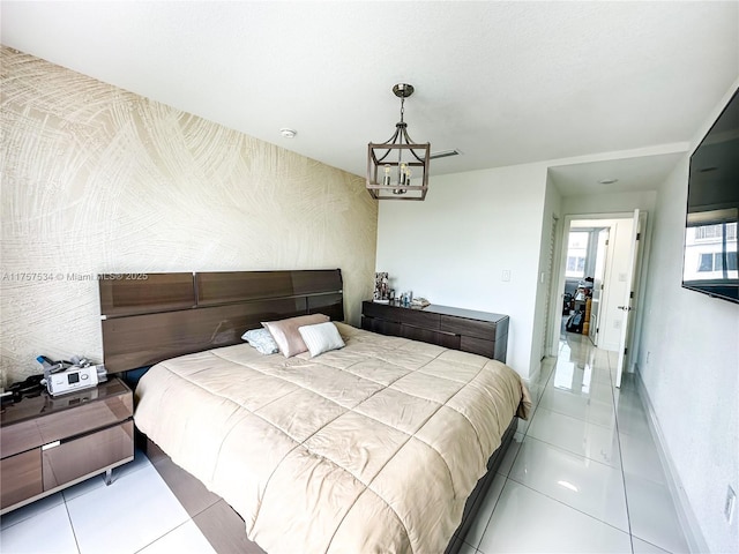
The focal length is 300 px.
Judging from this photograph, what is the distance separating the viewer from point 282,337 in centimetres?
244

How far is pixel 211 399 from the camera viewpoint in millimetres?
1605

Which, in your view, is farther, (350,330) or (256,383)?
(350,330)

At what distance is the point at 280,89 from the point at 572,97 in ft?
6.17

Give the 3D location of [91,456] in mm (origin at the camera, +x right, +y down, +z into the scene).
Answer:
(-1611, 1042, 1721)

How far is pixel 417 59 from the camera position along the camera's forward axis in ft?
5.21

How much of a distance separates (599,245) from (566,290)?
2.31 metres

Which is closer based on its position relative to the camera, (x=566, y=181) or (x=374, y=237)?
(x=566, y=181)

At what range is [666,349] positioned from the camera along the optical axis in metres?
2.52

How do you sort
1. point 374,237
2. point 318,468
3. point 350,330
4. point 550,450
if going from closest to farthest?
point 318,468
point 550,450
point 350,330
point 374,237

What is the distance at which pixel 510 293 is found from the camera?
10.9 feet

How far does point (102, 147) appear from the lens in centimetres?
197

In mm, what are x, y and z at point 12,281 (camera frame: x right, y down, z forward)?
(-2057, 23, 1707)

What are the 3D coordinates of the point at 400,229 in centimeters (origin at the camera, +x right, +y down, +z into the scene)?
(43, -68, 421)

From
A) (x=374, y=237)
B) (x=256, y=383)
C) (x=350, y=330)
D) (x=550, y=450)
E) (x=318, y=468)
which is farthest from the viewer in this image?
(x=374, y=237)

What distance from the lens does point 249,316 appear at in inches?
109

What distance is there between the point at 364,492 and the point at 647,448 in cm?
266

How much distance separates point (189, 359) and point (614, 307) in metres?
5.97

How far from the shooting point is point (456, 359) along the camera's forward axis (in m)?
2.36

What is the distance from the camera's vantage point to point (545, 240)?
3.38 meters

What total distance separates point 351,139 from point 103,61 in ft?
5.62

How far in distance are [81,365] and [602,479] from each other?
11.4 feet

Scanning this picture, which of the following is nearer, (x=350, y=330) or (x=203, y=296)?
(x=203, y=296)
